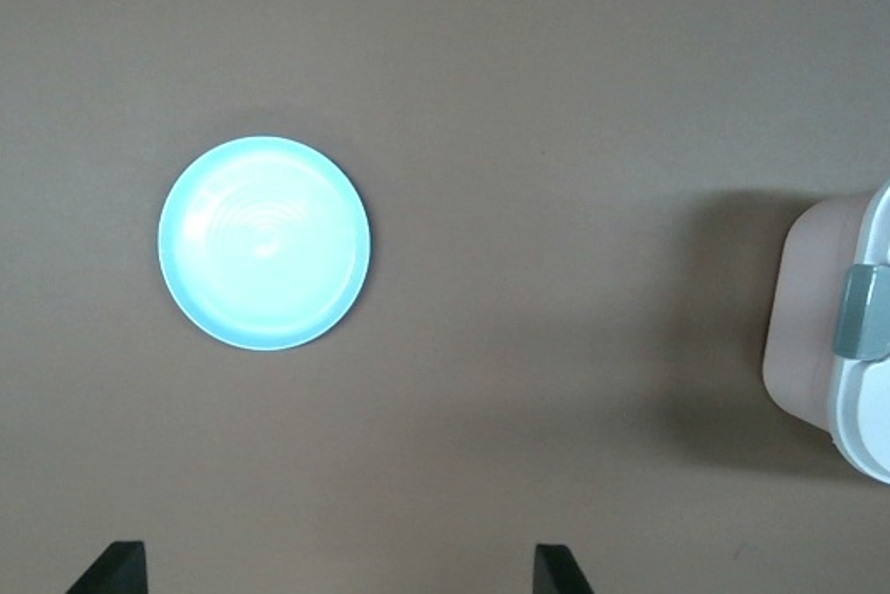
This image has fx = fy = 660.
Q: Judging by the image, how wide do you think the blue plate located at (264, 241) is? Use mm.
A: 186 mm.
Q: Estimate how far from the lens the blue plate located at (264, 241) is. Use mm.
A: 586 mm.
